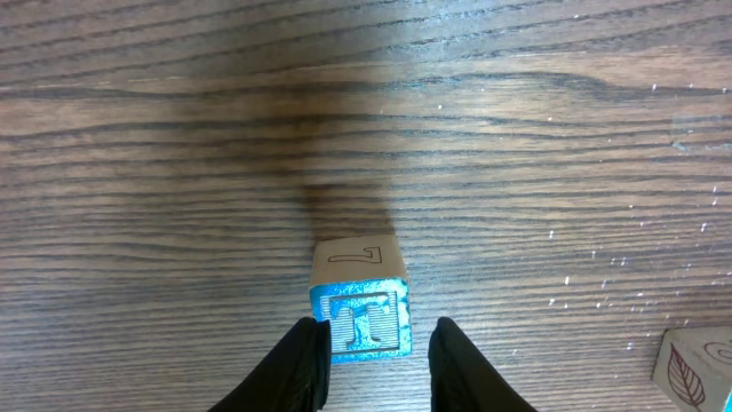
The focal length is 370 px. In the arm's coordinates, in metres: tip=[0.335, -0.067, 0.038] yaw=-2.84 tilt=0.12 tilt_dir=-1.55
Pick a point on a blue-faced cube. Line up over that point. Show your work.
Blue-faced cube: pixel (359, 286)
Going straight down, the gripper lands at: (363, 312)
Error right in the picture ~ -0.001 m
Error up in the picture ~ 0.007 m
Picture right, in the arm's axes = (cos(yaw), sin(yaw)) = (cos(-2.84), sin(-2.84)) = (-0.955, -0.297)
Picture up, in the arm's axes = (-sin(yaw), cos(yaw)) = (0.297, -0.955)
Move = error right * picture right + error up * picture up = -0.001 * (-0.955, -0.297) + 0.007 * (0.297, -0.955) = (0.003, -0.006) m
Goal = tip + move = (0.335, -0.067) + (0.003, -0.006) = (0.338, -0.073) m
Length of the move = sqrt(0.003**2 + (-0.006)**2) = 0.007 m
Lined up before moving (within 0.02 m)? 0.007 < 0.02, so yes
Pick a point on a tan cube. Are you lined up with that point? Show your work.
Tan cube: pixel (692, 373)
Going straight down, the gripper lands at: (363, 312)
Error right in the picture ~ 0.130 m
Error up in the picture ~ -0.046 m
Picture right, in the arm's axes = (cos(yaw), sin(yaw)) = (cos(-2.84), sin(-2.84)) = (-0.955, -0.297)
Picture up, in the arm's axes = (-sin(yaw), cos(yaw)) = (0.297, -0.955)
Move = error right * picture right + error up * picture up = 0.130 * (-0.955, -0.297) + (-0.046) * (0.297, -0.955) = (-0.138, 0.005) m
Goal = tip + move = (0.335, -0.067) + (-0.138, 0.005) = (0.197, -0.062) m
Length of the move = sqrt((-0.138)**2 + 0.005**2) = 0.138 m
Lined up (within 0.02 m)? 0.138 >= 0.02, so no
